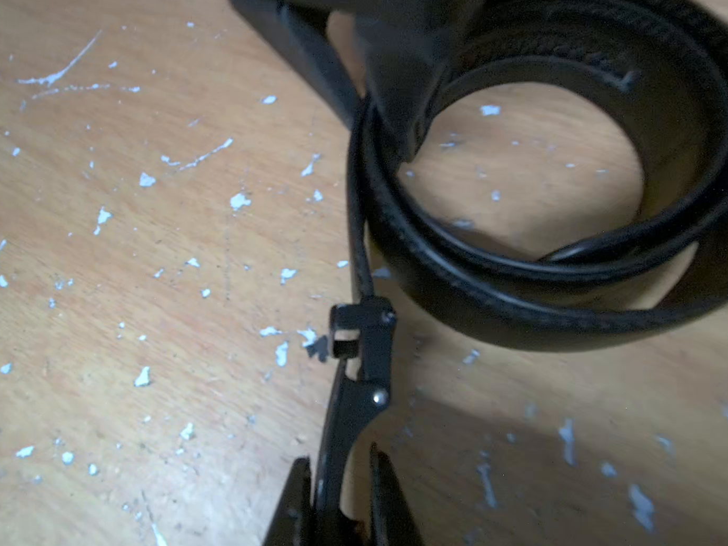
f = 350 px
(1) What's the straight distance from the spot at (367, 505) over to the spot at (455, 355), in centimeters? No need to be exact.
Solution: 7 cm
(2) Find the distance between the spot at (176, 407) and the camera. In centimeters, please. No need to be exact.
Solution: 13 cm
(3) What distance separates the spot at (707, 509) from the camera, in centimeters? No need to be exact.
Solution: 12 cm
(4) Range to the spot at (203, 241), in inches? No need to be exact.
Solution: 6 in
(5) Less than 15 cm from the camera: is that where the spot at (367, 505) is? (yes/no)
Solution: yes
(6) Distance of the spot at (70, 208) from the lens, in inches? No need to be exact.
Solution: 6 in
